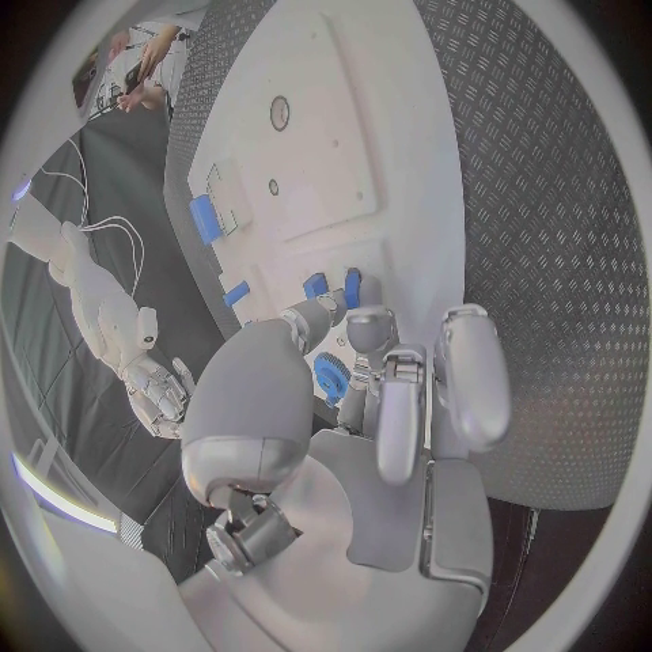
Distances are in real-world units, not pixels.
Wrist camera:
Q: Give me the direct distance from the point at (245,139) to the point at (424,261).
A: 18.9 centimeters.
Q: Range to the point at (401,241)?
A: 10.9 centimeters.
Q: What is the depth value of the point at (461,250)?
A: 9.0 centimeters.
Q: Report the depth value at the point at (424,261).
A: 10.7 centimeters.
Q: What is the Euclidean distance between the point at (238,139) and the point at (461,250)?
A: 21.9 centimeters.
Q: Give me the depth of the point at (435,288).
A: 11.1 centimeters.
Q: Is the point at (245,139) in excess of 31 centimeters from the lens? Reply YES or NO.
A: NO.
